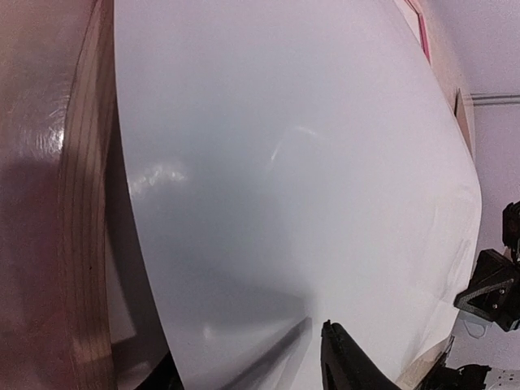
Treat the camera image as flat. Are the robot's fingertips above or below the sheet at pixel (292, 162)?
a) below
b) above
a
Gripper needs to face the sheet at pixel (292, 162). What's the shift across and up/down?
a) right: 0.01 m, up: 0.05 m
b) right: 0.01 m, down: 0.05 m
a
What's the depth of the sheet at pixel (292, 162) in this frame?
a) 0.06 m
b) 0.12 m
b
